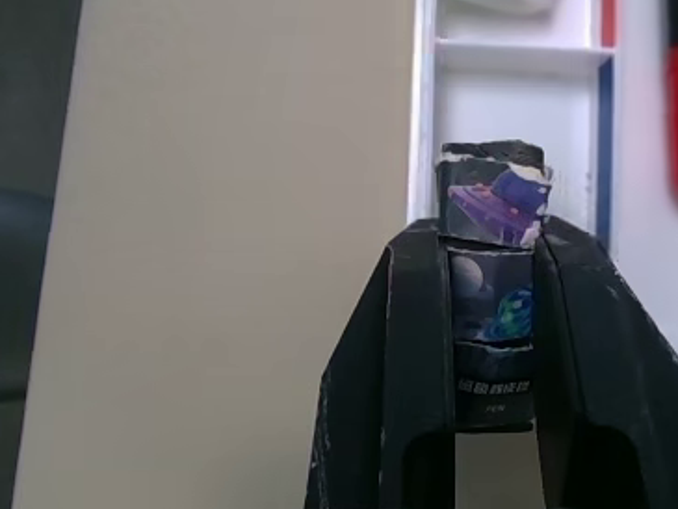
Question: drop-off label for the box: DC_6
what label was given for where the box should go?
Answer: the box should go to DC_6.

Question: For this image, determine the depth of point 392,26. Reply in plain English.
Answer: 6.0 inches from the camera.

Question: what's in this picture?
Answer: a black gripper is holding a worn, dark box with space pictures on it over a beige surface, next to a white tray with compartments.

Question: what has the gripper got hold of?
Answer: a small dark box with space pictures

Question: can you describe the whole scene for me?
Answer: a black gripper reaches in from the bottom right and has a scuffed dark box printed with a purple flying saucer and planets between its fingers. a plain beige surface fills much of the left side, and a white divided tray sits at the upper right. there's a blurry red thing at the right edge and a dark area along the left.

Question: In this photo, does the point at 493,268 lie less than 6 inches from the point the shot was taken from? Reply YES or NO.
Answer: YES

